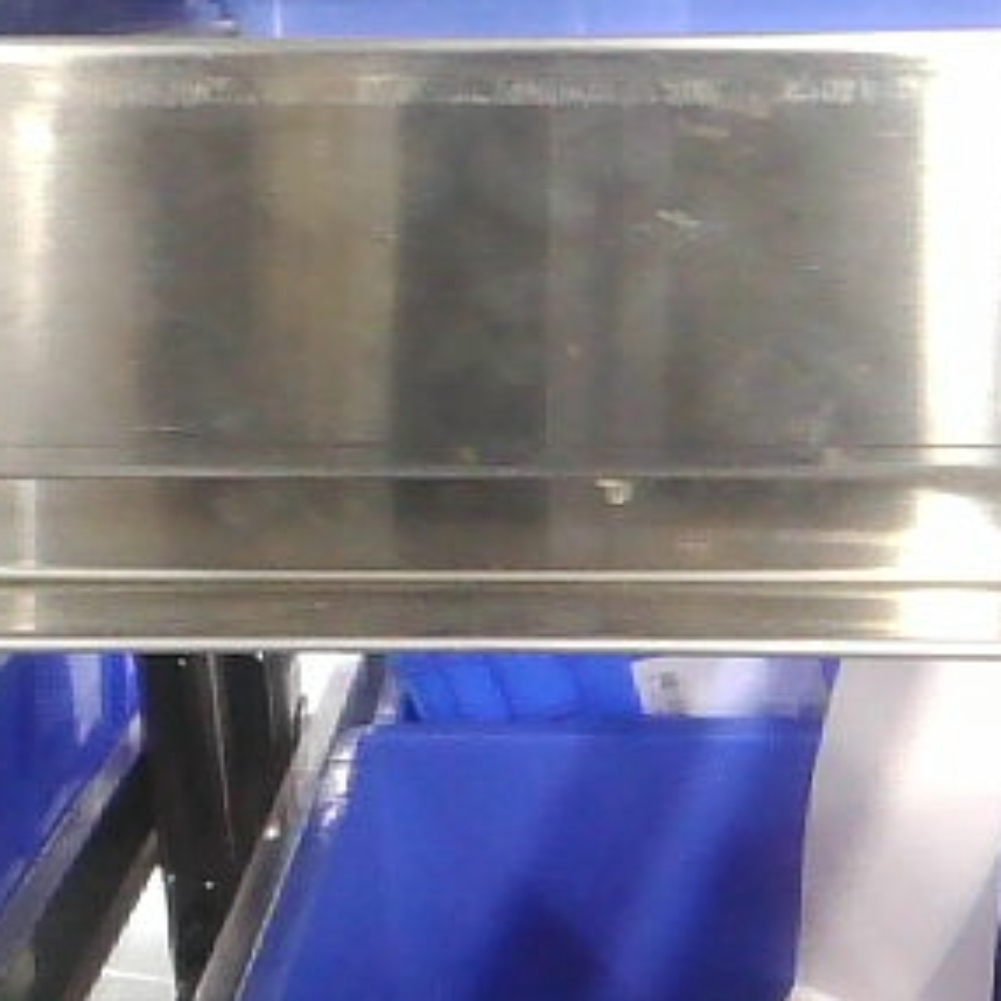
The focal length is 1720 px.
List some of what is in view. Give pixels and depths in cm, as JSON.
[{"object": "white paper strip", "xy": [925, 768], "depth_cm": 84.2}]
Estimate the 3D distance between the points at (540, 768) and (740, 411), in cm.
64.6
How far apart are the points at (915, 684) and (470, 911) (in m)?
0.266
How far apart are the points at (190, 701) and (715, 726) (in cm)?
48.9
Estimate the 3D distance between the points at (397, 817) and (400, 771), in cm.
2.6
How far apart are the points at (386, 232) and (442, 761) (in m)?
0.661
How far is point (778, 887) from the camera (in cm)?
89.7
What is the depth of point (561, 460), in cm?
27.5
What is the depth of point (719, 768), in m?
0.880
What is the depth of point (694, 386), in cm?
27.1
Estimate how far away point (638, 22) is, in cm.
50.1
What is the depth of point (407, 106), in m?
0.261
